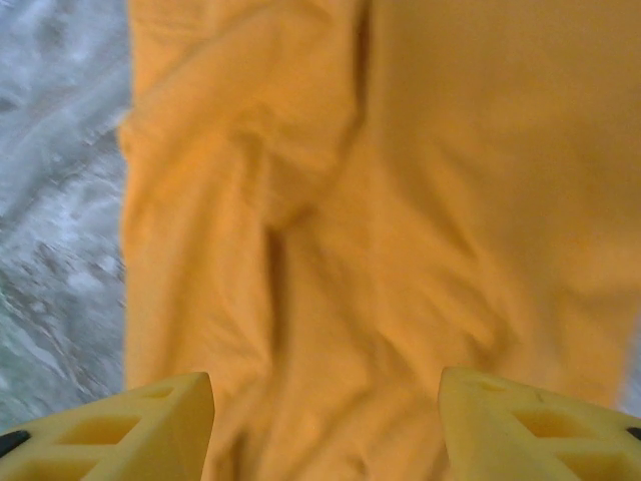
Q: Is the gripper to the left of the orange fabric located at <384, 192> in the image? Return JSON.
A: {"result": true}
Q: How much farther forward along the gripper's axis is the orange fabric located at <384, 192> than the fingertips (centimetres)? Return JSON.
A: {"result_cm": 8.7}
